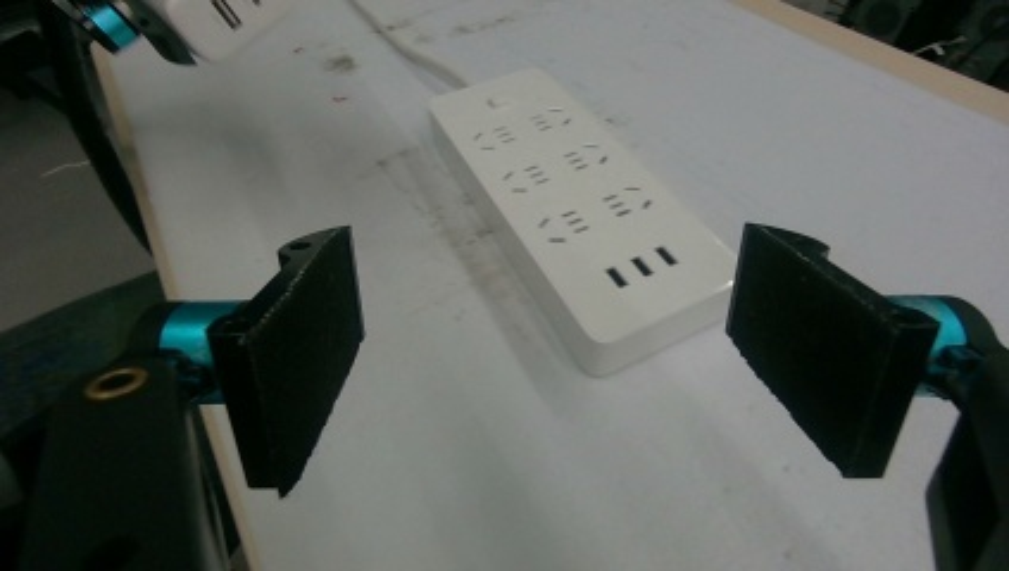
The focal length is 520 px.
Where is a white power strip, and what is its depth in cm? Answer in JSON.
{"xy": [622, 262], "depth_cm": 24.5}
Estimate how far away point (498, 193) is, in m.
0.280
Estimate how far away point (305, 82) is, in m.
0.420
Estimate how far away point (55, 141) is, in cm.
164.3
